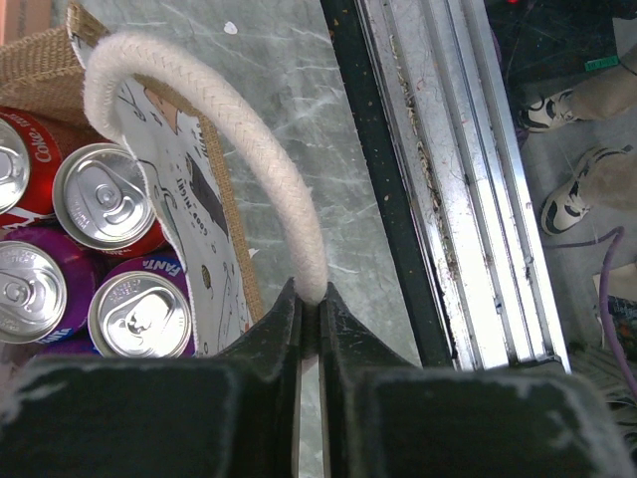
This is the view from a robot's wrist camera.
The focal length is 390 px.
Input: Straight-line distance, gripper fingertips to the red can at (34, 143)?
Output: 167 mm
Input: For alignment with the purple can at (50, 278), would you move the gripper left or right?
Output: Left
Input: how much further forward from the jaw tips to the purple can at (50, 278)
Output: 30 mm
